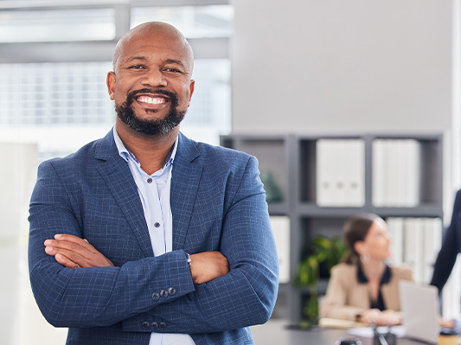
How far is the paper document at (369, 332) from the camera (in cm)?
331.8
